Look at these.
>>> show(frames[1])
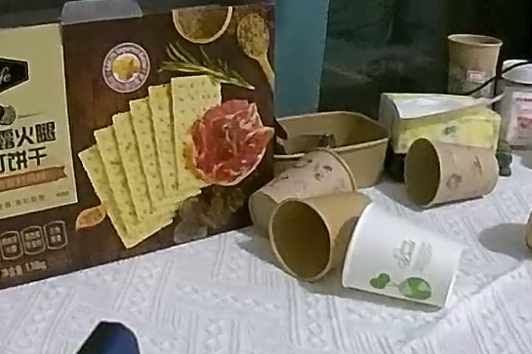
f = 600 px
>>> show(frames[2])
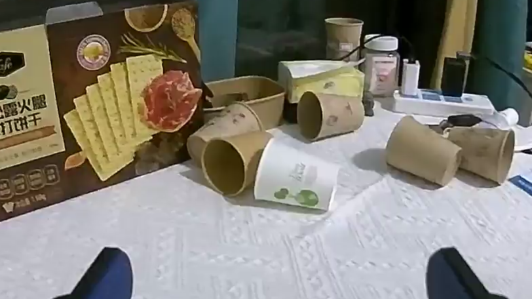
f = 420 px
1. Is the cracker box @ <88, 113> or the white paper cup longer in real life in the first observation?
cracker box
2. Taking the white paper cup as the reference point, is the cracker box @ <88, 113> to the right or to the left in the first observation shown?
left
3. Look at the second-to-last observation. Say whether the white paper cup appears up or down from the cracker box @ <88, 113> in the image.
down
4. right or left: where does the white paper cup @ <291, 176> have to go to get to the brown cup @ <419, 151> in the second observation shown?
right
